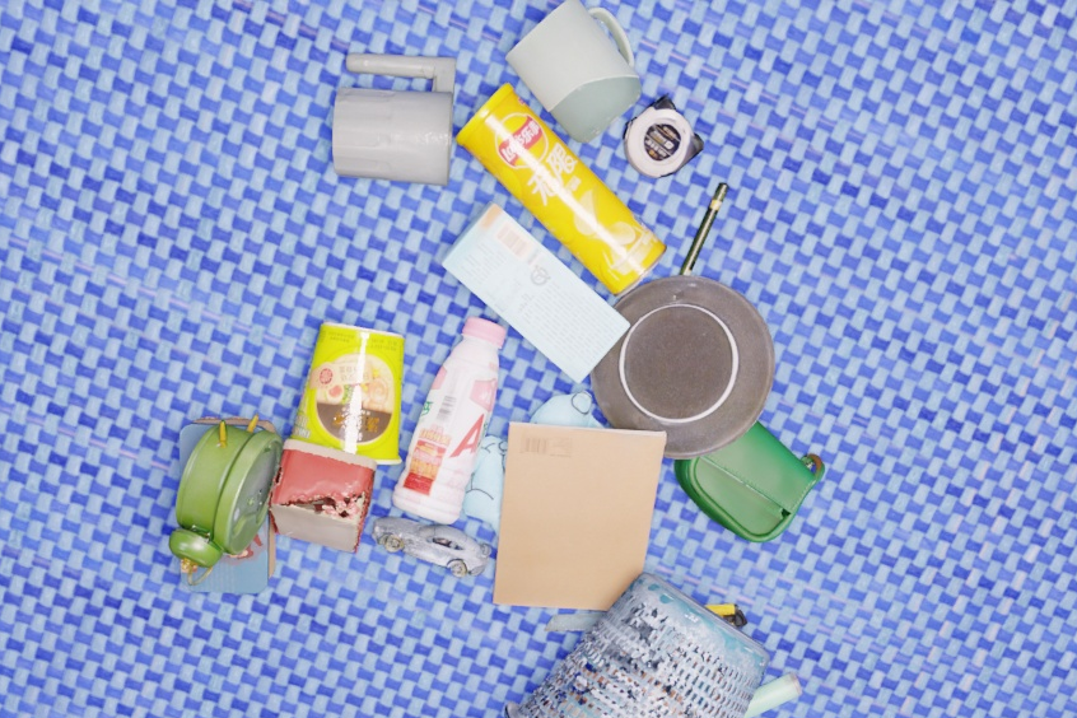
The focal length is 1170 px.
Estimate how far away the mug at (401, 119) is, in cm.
106.6
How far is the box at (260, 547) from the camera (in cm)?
114.1
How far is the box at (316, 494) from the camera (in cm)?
108.6
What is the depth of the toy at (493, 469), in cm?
115.7
